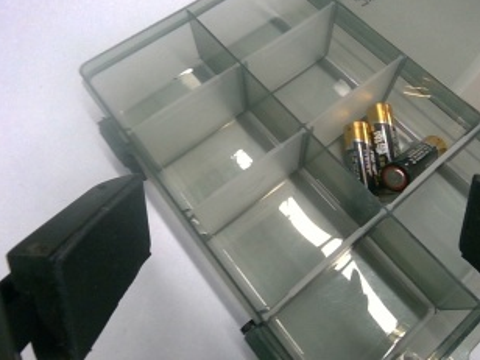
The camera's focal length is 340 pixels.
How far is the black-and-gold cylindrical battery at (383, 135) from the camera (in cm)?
18.4
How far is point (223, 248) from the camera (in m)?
0.169
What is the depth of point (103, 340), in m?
0.155
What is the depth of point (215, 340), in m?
0.154
